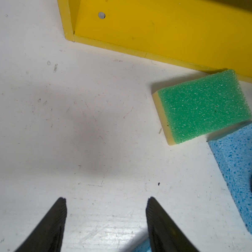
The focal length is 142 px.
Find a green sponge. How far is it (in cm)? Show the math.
Location: (203, 106)
Opposite edges: (159, 119), (242, 91)
Span in the image = sqrt((242 - 159)**2 + (119 - 91)**2) = 88 px
Real span ~ 11.8 cm
Depth = focal length * real span / span in the image = 142 * 11.8 / 88 = 19.0 cm
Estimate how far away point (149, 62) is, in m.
0.20
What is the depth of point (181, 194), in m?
0.18
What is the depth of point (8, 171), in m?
0.16
